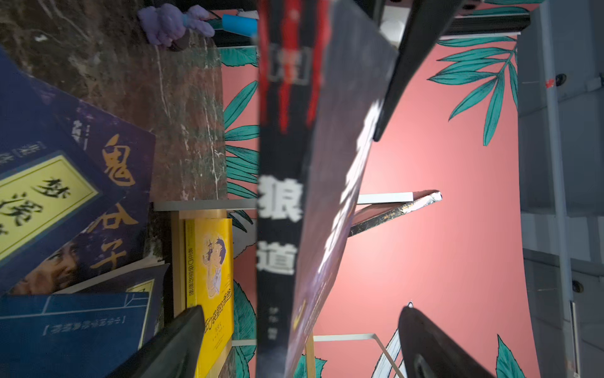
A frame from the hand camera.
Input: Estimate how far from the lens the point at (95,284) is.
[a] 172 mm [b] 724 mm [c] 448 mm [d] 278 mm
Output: [a] 172 mm
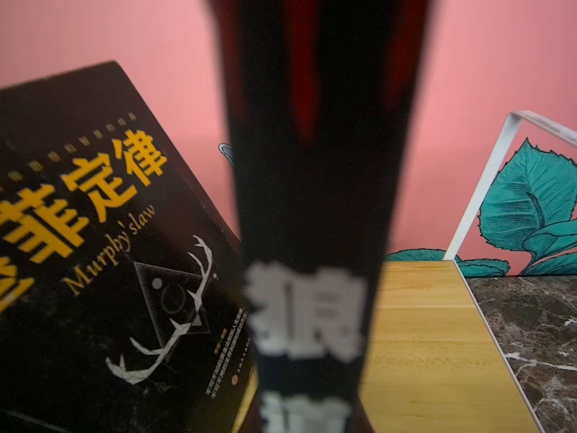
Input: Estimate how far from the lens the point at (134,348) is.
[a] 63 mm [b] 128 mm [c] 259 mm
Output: [b] 128 mm
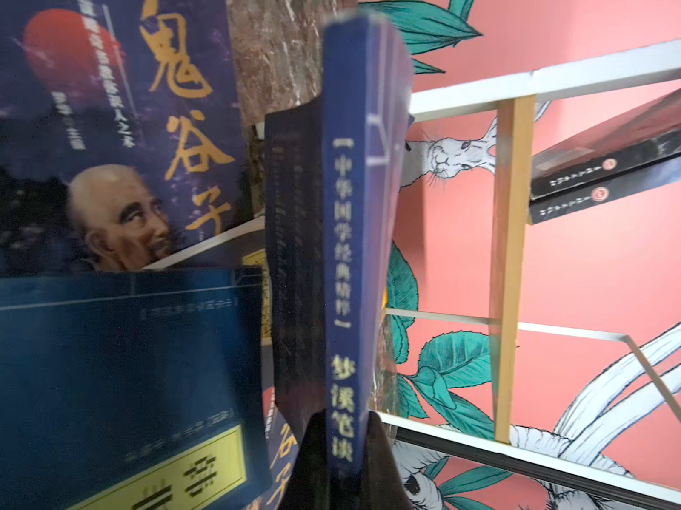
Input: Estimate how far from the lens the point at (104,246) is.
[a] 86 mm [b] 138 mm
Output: [b] 138 mm
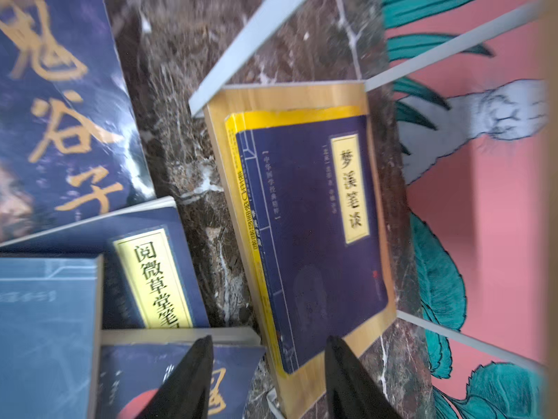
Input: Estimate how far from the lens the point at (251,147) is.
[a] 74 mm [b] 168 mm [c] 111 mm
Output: [b] 168 mm
